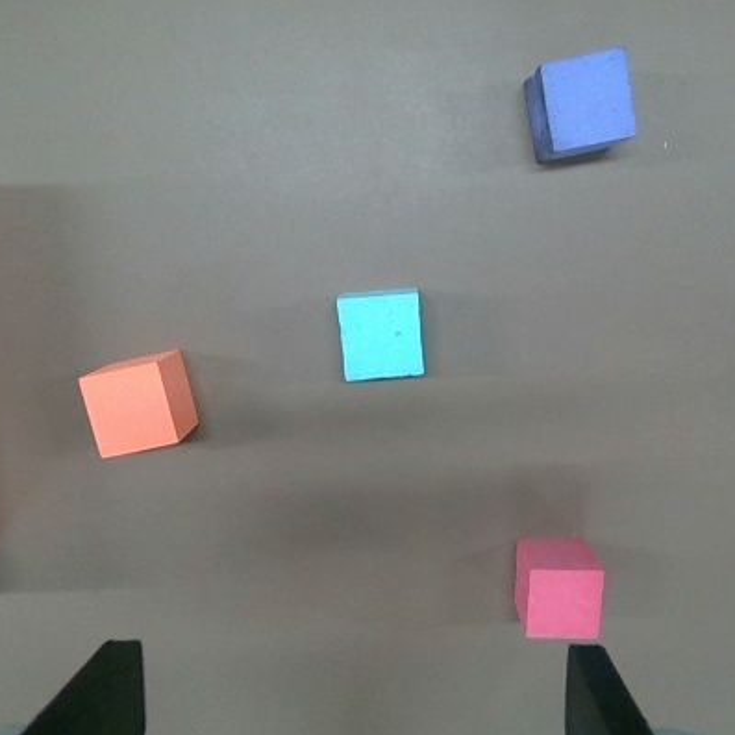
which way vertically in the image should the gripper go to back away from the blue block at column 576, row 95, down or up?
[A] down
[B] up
A
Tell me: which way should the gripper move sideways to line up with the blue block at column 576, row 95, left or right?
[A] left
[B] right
B
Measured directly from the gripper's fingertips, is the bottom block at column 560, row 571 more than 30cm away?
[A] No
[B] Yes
B
